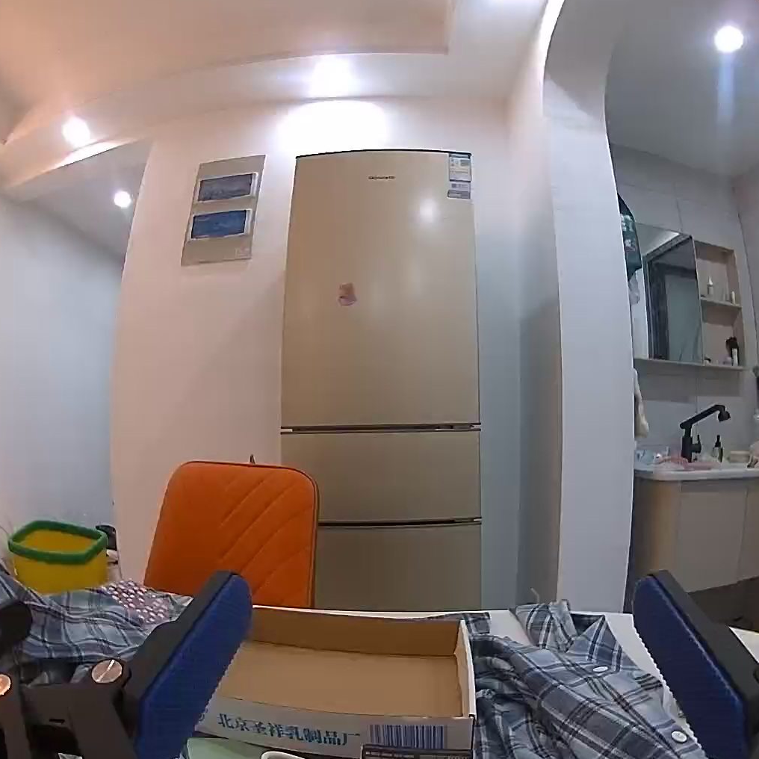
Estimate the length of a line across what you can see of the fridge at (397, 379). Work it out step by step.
True size ≈ 51.7 cm
Endpoints: (282, 381), (477, 379)
Apparent size = √((477 - 282)² + (381 - 379)²) = 195 px
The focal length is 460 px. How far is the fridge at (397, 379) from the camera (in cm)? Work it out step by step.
Depth = focal length · true size / apparent size = 460 · 51.7 / 195 = 122.0 cm
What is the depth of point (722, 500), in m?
1.344
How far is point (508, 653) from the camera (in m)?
0.371
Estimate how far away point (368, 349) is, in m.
1.170
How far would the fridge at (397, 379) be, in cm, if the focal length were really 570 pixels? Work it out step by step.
Depth = focal length · true size / apparent size = 570 · 51.7 / 195 = 151.1 cm
